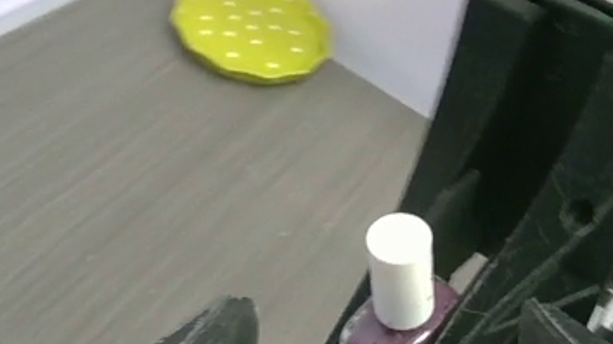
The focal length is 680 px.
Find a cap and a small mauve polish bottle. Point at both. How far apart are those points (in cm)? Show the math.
Cap: pixel (397, 241), depth ≈ 16.8 cm
Small mauve polish bottle: pixel (390, 329), depth ≈ 18.7 cm
Difference across the image ≈ 2.5 cm
Depth difference = 18.7 - 16.8 = 1.9 cm
Straight-line distance = sqrt(difference across the image^2 + depth difference^2) = sqrt(2.5^2 + 1.9^2) = 3.1 cm
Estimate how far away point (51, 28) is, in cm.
75.8
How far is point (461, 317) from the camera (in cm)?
18.8
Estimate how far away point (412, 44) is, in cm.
87.2
